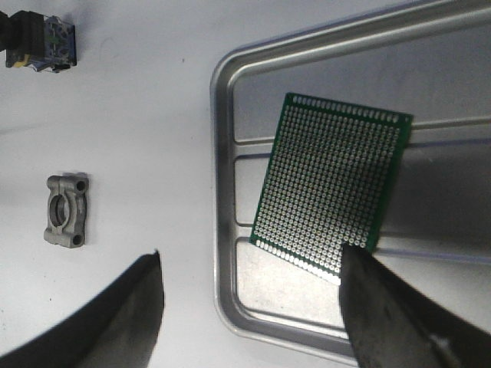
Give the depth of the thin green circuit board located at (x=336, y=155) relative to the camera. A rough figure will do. 17 cm
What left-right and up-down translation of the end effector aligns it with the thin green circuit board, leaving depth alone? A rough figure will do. right by 4 cm, then up by 2 cm
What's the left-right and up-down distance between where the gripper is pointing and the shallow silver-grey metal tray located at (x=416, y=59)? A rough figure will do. right by 7 cm, then up by 6 cm
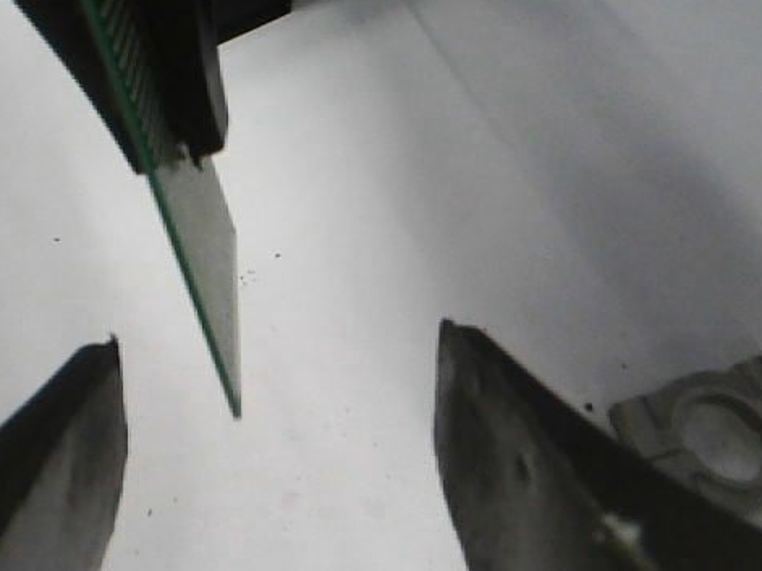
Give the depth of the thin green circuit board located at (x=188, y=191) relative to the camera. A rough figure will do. 14 cm
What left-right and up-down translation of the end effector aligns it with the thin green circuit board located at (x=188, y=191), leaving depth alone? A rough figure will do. left by 2 cm, then up by 2 cm
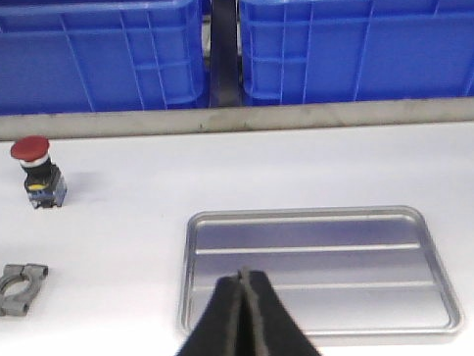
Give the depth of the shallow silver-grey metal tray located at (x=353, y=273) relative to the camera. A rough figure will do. 44 cm
